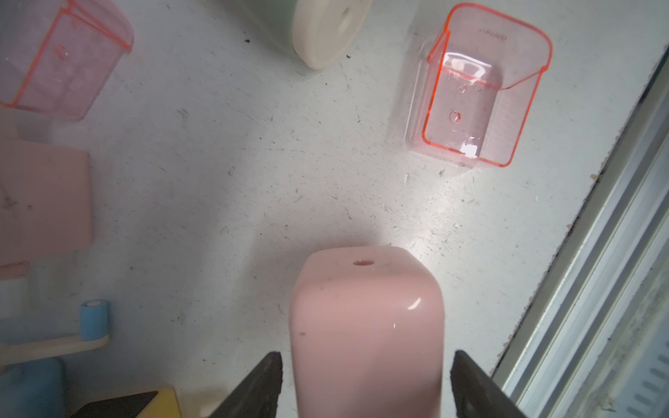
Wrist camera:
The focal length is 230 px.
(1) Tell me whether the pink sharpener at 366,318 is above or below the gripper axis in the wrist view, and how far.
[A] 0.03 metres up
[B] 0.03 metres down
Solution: [A]
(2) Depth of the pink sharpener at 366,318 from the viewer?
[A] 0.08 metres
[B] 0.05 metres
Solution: [A]
